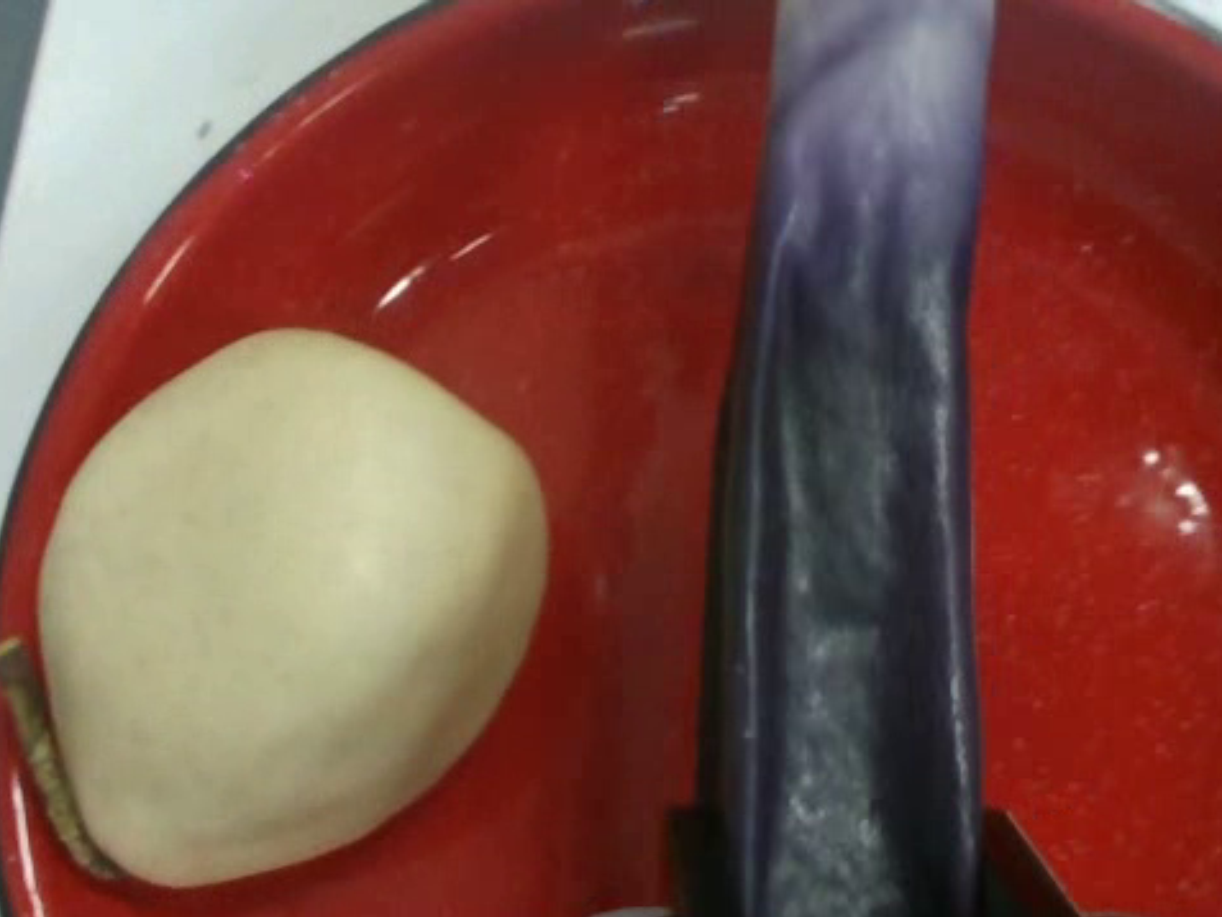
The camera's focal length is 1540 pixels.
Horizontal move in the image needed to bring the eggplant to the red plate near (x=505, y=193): left.
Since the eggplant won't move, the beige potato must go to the right in the image to meet it.
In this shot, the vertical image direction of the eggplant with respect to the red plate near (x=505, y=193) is down.
